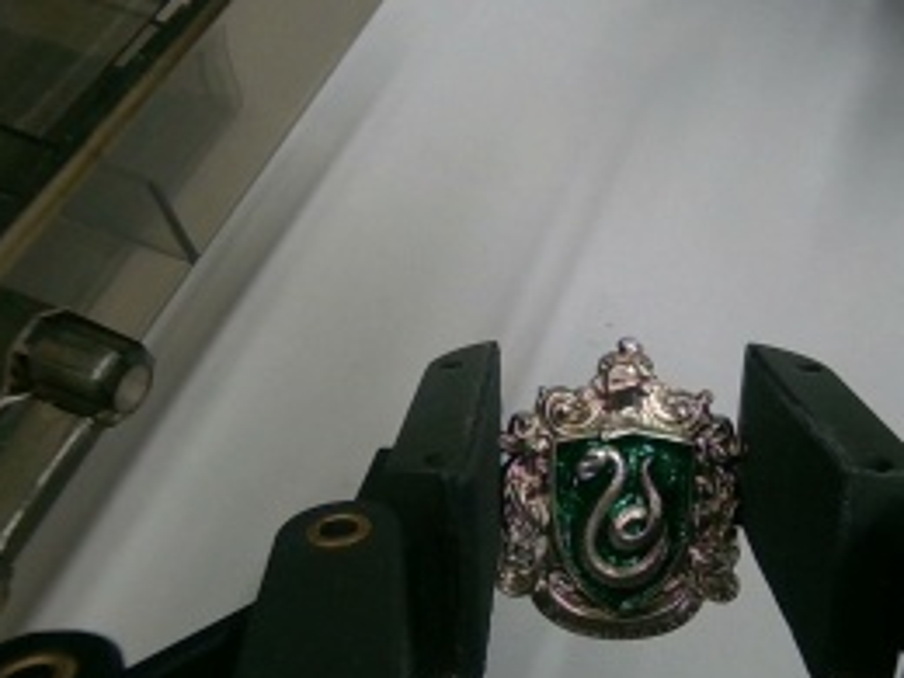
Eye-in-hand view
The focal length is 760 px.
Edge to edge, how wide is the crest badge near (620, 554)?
Best guess: 2.7 cm.
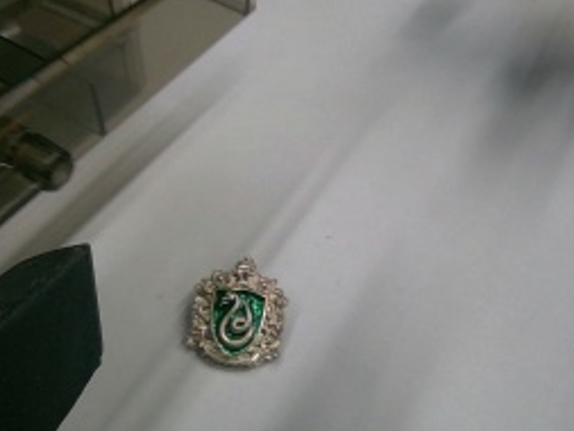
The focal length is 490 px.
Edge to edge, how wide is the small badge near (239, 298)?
Best guess: 3.3 cm.
